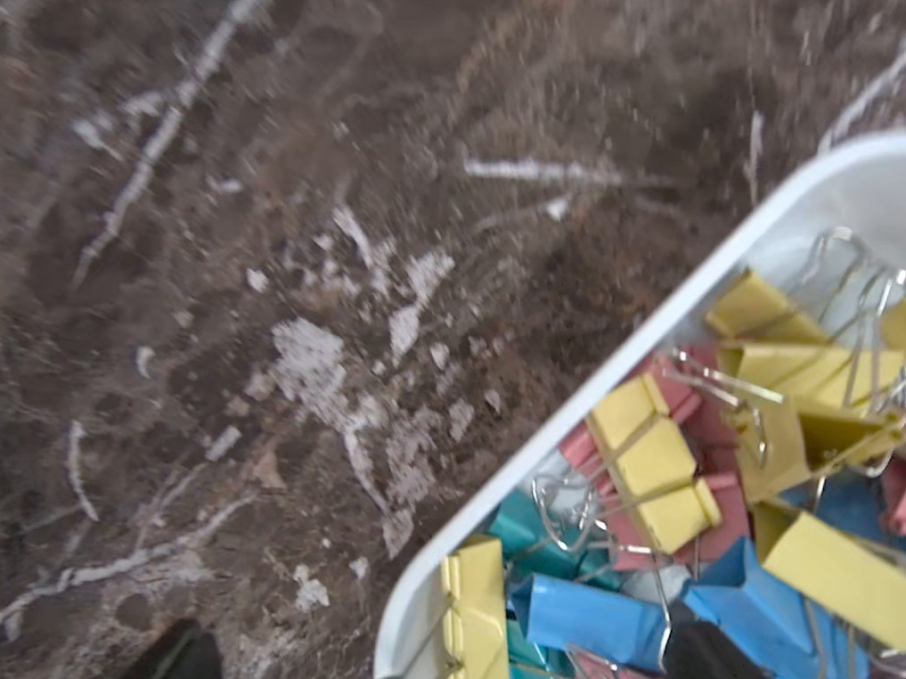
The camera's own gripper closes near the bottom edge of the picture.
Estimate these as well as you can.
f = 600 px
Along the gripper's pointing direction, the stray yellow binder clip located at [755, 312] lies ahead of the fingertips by 0.131 metres.
